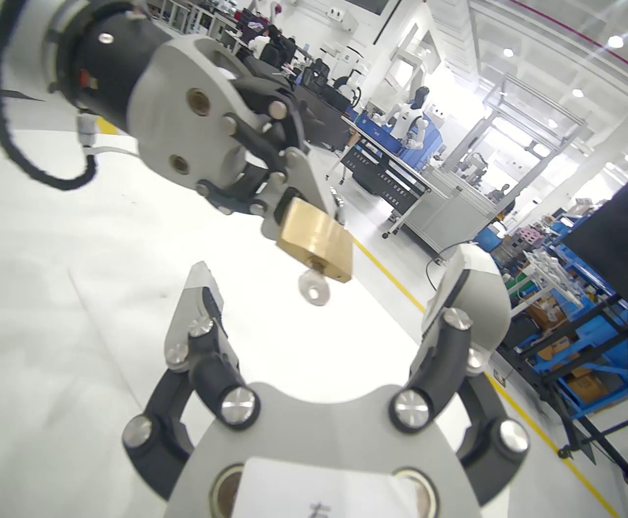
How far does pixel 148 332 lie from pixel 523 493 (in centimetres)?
195.5

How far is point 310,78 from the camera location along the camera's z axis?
4032mm

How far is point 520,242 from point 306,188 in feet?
16.75

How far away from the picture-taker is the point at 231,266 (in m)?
0.40

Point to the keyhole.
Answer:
[320,267]

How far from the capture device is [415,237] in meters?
3.39

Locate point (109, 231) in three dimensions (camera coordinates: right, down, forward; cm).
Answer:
(-31.8, -2.6, 32.2)

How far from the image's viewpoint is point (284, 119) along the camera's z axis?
11.6 centimetres

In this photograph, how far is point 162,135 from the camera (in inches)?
4.56

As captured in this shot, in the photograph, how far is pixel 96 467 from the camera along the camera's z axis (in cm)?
16.7

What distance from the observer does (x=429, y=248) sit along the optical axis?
10.928 feet

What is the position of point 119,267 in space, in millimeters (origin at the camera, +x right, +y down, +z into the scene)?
(-274, 24, 296)

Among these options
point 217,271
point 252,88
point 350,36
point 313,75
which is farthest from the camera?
point 350,36

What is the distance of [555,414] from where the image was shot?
1844 millimetres

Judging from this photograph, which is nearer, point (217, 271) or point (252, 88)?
point (252, 88)

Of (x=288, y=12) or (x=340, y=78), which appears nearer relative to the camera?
(x=340, y=78)

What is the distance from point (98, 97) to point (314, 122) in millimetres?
4242

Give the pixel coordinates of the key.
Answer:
(314, 289)

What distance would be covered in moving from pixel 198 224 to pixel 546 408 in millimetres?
2880

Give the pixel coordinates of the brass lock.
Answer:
(316,241)
